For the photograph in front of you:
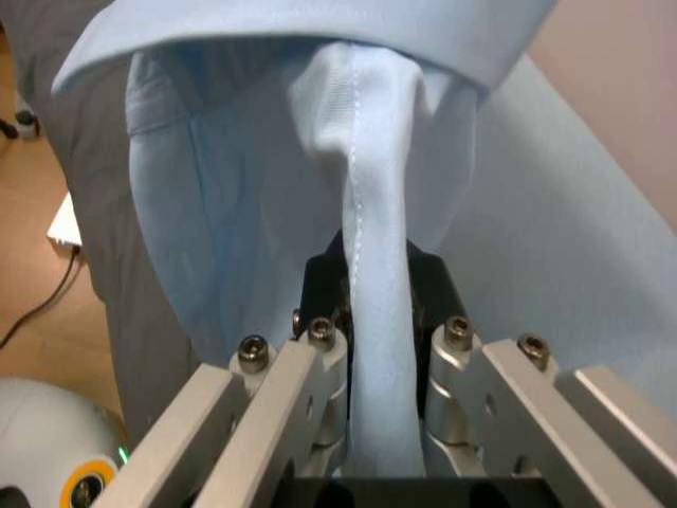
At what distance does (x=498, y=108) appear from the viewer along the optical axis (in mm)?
600

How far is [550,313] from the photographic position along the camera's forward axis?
1.745 feet

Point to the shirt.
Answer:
(317,118)
